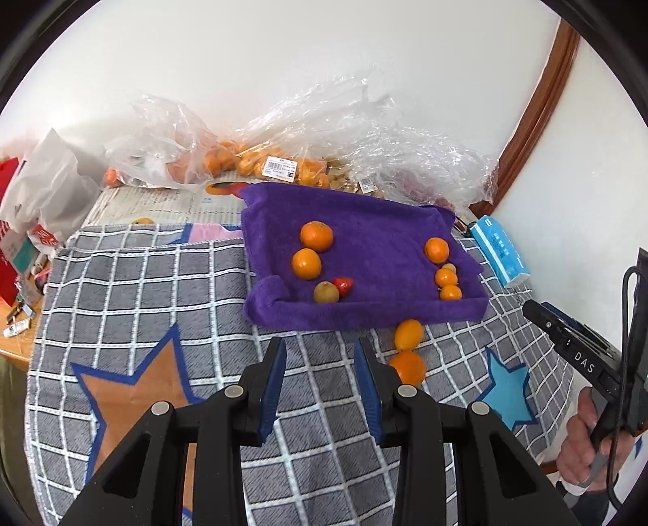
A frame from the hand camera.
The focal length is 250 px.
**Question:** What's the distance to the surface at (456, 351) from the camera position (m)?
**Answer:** Somewhere near 0.283 m.

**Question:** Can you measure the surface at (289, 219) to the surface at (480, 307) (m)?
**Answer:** It comes to 0.303 m.

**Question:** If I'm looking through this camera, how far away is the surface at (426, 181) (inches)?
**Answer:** 16.1 in from the camera.

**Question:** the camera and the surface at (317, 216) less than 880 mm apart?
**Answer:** Yes.

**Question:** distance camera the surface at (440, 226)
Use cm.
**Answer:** 41.0 cm from the camera.

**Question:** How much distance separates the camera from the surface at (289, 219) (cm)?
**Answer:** The camera is 32.7 cm from the surface at (289, 219).

